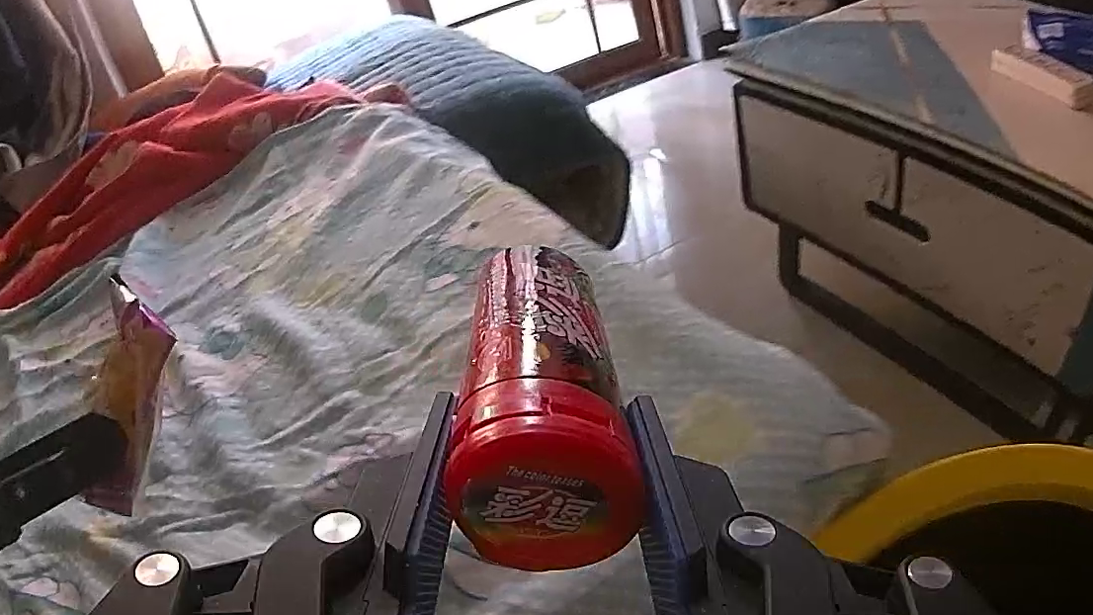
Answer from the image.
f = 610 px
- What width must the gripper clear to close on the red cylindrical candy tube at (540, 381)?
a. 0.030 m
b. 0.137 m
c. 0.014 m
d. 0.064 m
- a
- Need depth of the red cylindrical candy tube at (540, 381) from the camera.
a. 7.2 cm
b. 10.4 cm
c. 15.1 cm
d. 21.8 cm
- b
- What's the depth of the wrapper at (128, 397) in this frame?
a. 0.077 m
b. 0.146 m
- b
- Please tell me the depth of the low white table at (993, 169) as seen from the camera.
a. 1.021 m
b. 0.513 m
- b
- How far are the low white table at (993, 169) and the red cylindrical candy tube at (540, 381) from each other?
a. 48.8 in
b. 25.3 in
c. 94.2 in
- b
